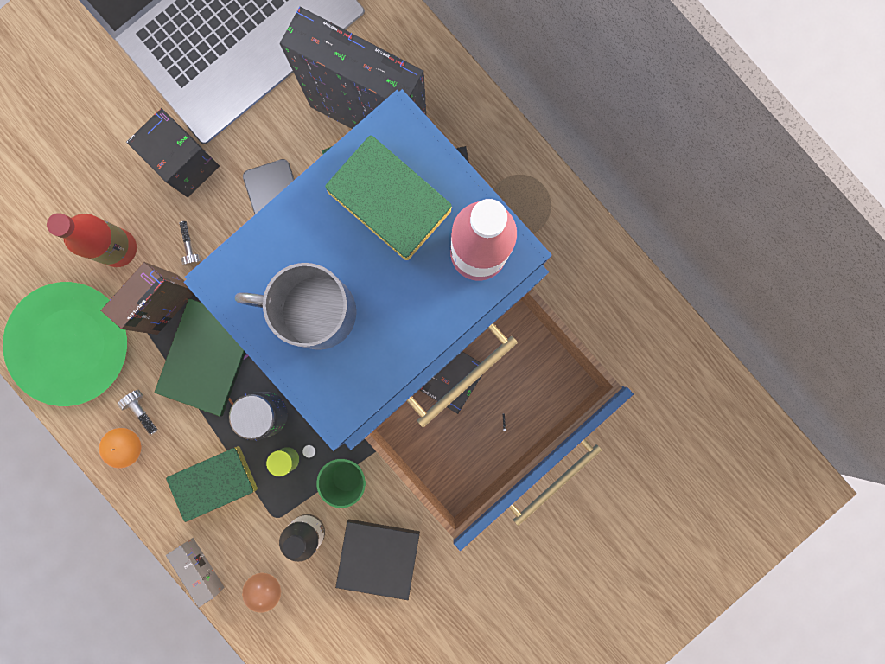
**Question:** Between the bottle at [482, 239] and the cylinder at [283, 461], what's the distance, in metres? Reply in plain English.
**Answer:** A string stretched from the bottle at [482, 239] to the cylinder at [283, 461] would measure 0.68 m.

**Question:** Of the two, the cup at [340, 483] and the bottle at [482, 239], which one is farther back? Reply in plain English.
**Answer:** Of the cup at [340, 483] and the bottle at [482, 239], the camera is farther from the cup.

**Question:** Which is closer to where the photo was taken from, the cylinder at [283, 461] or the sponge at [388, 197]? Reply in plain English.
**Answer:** Comparing how far the cylinder at [283, 461] and the sponge at [388, 197] are from the camera, the nearer is the sponge.

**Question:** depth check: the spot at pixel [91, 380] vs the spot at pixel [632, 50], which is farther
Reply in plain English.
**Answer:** In terms of distance to the camera, between the spot at pixel [91, 380] and the spot at pixel [632, 50] the larger belongs to the spot at pixel [91, 380].

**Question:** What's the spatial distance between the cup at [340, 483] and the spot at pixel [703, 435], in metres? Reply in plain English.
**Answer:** Straight-line distance, the cup at [340, 483] to the spot at pixel [703, 435]: 0.55 m.

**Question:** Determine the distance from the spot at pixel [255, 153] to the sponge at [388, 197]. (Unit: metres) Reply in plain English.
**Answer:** Taking depth into account, the spot at pixel [255, 153] and the sponge at [388, 197] are 0.56 m apart.

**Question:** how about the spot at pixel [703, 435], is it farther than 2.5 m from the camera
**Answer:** no

